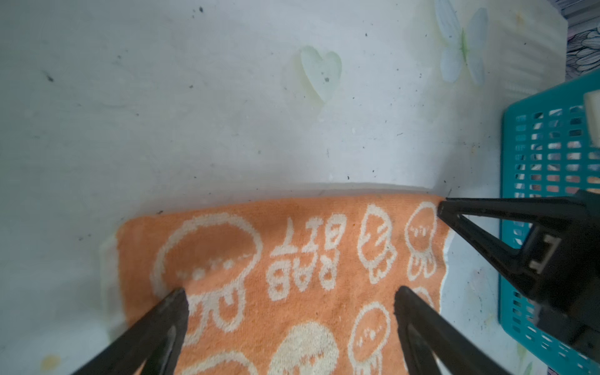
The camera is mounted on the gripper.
If the orange rabbit-print terry towel located at (290, 272) were picked up and set down at the pale butterfly located at (463, 50), which way would it have moved across the image: left or right? -> right
Tell me: is the orange rabbit-print terry towel located at (290, 272) closer to or farther from the camera than the pale butterfly located at (463, 50)? -> closer
is the orange rabbit-print terry towel located at (290, 272) down or up from the pale butterfly located at (463, 50) in the photo? one word answer -> down
